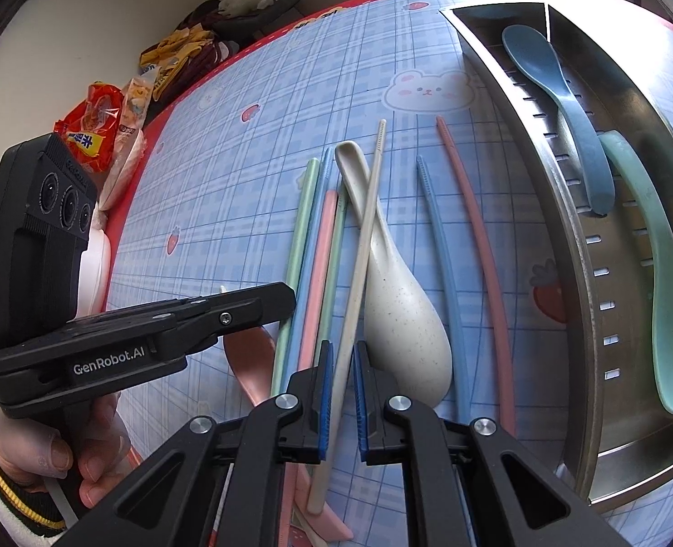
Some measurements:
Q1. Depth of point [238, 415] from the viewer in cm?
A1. about 17 cm

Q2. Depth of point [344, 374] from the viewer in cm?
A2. about 13 cm

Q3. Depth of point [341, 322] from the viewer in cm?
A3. about 15 cm

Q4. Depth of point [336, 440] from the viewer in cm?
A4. about 13 cm

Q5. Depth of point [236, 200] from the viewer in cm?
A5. about 22 cm

